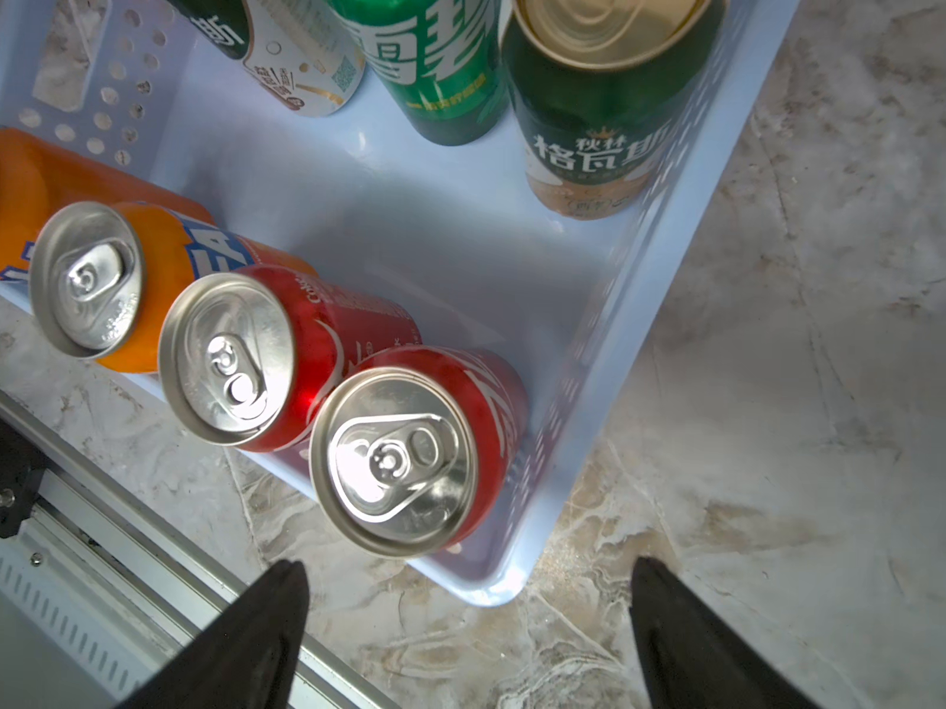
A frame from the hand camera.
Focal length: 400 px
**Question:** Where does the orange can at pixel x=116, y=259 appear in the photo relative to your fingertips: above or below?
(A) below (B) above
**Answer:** (B)

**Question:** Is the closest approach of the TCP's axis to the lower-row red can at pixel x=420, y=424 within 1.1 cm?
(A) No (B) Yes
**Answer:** (A)

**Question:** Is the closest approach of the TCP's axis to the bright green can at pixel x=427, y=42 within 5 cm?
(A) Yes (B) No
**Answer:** (B)

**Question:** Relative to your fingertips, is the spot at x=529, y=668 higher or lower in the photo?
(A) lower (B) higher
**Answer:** (A)

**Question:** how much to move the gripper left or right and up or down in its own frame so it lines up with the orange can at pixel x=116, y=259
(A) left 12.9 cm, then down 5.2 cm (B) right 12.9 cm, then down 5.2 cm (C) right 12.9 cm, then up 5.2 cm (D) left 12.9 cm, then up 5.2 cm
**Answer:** (D)

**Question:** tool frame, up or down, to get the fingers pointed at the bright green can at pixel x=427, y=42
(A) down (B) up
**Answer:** (B)

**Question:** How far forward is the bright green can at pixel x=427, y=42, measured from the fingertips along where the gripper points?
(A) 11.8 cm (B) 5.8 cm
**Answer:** (A)

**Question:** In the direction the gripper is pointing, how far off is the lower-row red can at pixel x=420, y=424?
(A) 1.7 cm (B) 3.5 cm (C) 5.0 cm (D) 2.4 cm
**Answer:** (B)

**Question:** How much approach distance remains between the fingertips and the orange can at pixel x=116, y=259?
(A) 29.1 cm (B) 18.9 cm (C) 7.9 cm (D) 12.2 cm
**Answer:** (C)

